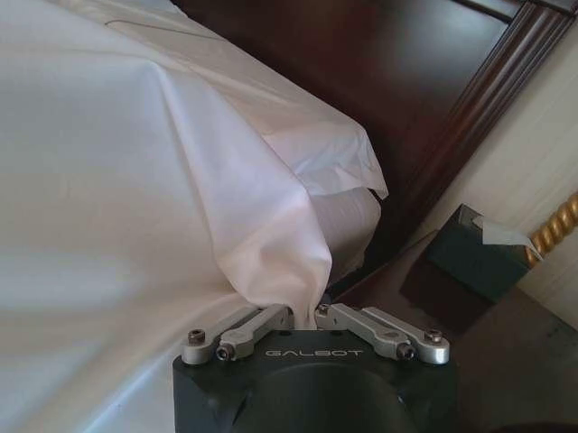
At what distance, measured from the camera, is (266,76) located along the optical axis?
83.1 cm

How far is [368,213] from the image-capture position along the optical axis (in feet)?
2.45

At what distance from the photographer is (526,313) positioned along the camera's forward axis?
553mm

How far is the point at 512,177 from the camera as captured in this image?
713mm

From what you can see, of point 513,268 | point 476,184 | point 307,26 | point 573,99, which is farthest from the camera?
point 307,26

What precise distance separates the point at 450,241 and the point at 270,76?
1.850 feet

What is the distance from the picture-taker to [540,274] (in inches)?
27.57

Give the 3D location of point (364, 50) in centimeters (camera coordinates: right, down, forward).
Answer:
(18.5, -38.8, 81.3)

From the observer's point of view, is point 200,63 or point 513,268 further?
point 200,63

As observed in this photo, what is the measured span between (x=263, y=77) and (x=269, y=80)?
0.068 ft

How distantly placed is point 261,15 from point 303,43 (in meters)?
0.17

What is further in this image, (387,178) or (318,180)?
(387,178)

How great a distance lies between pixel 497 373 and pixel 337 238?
32.1 cm

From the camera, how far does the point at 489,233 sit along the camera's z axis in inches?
20.16

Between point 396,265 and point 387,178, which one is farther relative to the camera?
point 387,178

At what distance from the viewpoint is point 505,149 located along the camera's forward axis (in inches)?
28.03

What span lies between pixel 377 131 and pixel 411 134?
83 millimetres

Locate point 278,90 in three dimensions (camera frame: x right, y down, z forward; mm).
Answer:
(-12, -275, 758)

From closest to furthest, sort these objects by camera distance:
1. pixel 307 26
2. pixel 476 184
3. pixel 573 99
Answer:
pixel 573 99 < pixel 476 184 < pixel 307 26

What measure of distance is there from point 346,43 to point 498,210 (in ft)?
1.68

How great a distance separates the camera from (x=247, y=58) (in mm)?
909

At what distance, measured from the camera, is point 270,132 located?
54.6cm

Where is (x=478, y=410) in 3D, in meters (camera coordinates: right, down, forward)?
(0.197, 0.196, 0.355)
